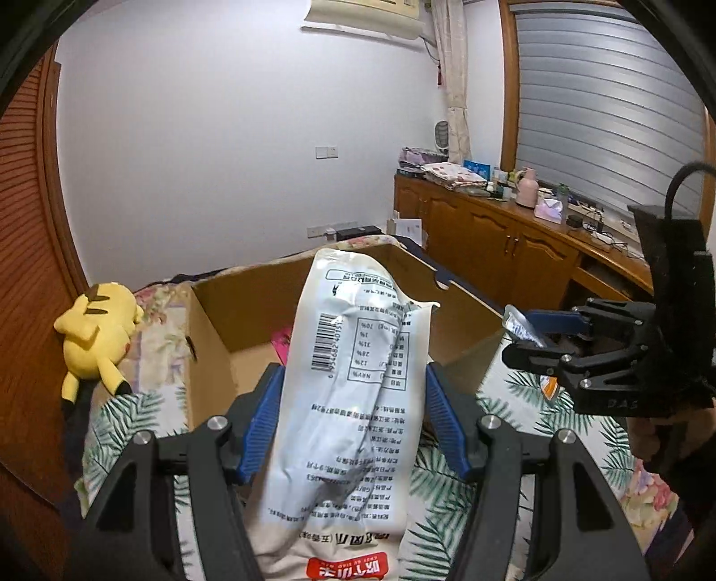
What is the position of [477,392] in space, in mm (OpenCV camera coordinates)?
(161, 126, 323)

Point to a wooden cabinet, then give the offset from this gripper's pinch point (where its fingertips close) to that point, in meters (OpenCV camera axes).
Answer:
(506, 242), offset (0.840, -0.341, 1.216)

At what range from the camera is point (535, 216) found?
123.0cm

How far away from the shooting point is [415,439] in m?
0.105

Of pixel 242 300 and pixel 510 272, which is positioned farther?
pixel 510 272

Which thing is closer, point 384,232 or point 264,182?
point 264,182

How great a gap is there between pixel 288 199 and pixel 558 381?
196.0cm

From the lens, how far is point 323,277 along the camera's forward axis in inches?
5.07

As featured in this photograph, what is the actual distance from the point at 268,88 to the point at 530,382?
6.452 ft

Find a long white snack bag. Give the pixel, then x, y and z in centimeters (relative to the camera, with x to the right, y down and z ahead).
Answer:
(354, 402), at (-0.1, 4.1, 10.0)

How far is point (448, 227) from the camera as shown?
68.77 inches

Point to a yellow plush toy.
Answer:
(99,331)

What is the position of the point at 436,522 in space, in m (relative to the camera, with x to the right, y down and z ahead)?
(0.077, 0.217, 0.189)

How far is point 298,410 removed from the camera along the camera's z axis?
99 millimetres

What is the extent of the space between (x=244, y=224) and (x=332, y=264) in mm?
1879

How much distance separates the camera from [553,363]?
0.438ft

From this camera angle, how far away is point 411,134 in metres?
1.963

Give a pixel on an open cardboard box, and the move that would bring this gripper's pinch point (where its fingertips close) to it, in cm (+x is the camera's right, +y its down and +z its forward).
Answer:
(251, 304), offset (-14.4, -2.4, 23.1)

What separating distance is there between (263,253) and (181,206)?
72.0 cm

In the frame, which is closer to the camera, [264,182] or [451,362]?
[451,362]

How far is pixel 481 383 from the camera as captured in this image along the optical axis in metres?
0.311
